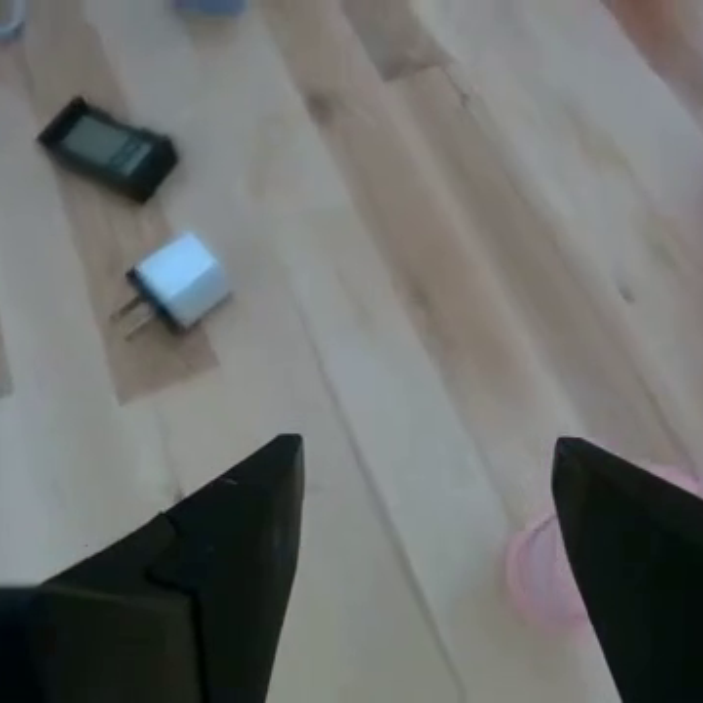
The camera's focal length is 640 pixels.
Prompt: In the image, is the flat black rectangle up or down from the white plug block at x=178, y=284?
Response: up

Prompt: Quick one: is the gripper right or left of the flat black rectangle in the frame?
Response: right

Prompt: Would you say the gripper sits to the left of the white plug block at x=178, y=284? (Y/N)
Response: N

